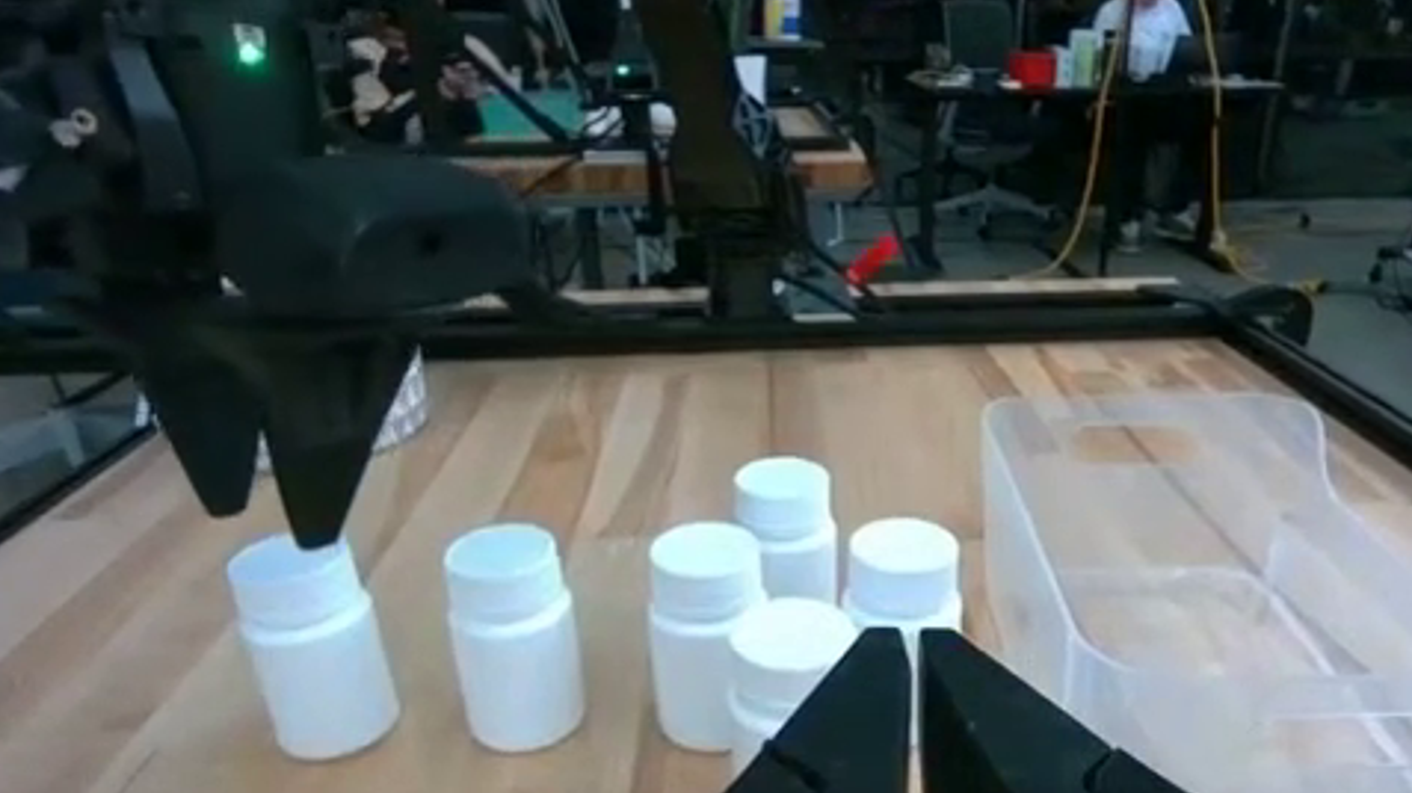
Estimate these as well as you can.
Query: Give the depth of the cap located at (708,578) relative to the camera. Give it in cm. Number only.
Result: 30.2
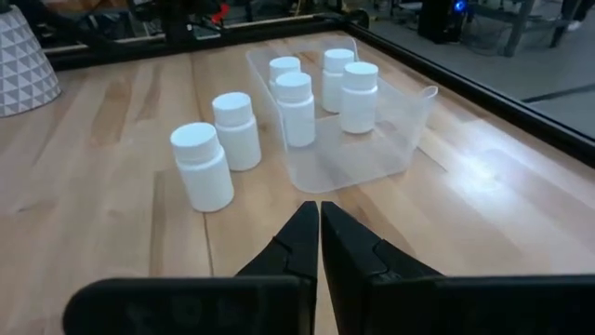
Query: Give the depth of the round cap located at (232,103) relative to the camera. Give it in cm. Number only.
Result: 27.9
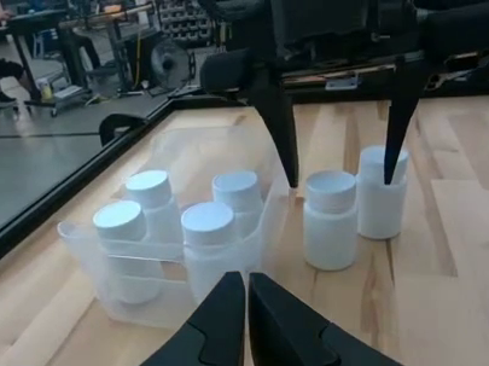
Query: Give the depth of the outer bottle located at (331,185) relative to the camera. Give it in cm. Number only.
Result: 27.1
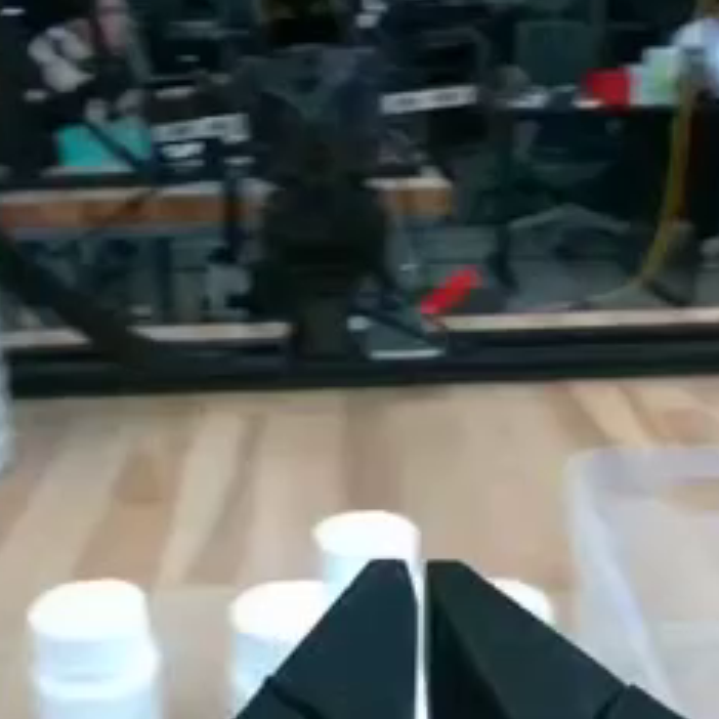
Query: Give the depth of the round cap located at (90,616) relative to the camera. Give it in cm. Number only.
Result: 32.1
